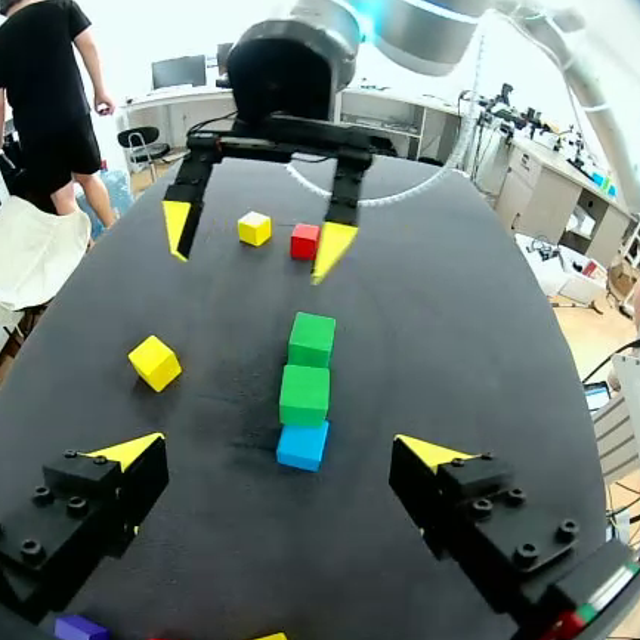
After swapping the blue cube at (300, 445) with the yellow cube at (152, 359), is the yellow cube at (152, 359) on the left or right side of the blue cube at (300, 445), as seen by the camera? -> Right
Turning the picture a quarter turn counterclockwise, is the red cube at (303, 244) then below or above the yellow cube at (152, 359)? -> Above
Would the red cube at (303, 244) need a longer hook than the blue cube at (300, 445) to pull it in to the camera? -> Yes
